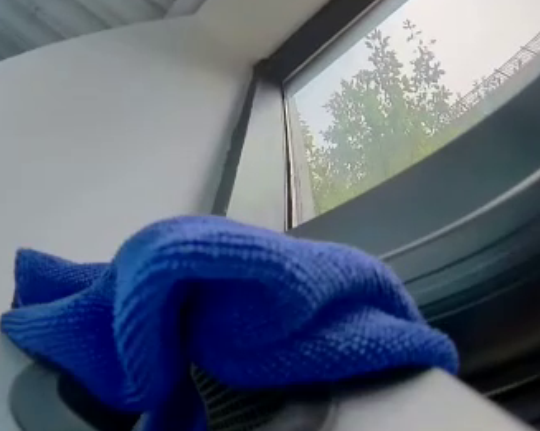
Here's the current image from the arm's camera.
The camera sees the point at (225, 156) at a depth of 0.343 m.
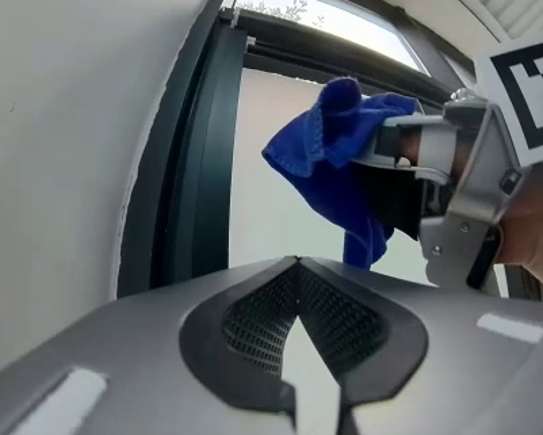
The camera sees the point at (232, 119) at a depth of 0.226 m.
